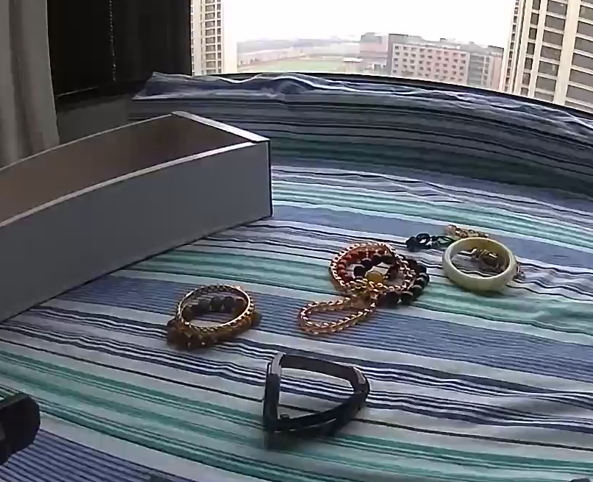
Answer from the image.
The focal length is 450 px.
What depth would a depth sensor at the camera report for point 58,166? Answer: 582 mm
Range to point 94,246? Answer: 439 mm
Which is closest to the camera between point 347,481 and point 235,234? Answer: point 347,481
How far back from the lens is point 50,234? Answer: 404 mm
